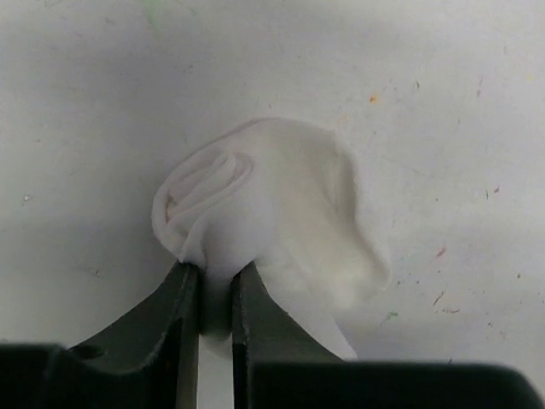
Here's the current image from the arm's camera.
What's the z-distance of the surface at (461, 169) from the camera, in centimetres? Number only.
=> 22.4
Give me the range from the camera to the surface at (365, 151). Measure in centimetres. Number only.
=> 19.2
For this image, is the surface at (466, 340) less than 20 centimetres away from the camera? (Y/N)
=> N
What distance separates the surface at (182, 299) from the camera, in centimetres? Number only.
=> 10.3
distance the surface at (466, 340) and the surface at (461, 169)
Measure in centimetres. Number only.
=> 11.0
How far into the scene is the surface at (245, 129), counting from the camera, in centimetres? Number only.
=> 16.1
